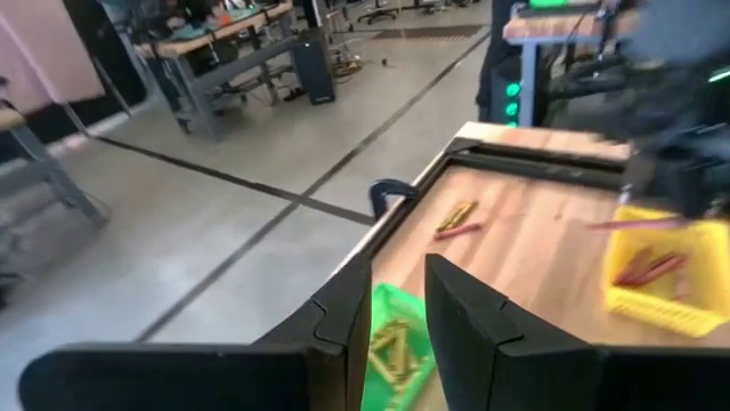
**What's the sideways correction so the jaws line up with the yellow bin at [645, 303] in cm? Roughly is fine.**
Right 29 cm.

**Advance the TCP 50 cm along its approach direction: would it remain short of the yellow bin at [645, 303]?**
No.

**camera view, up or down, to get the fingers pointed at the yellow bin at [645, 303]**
Down.

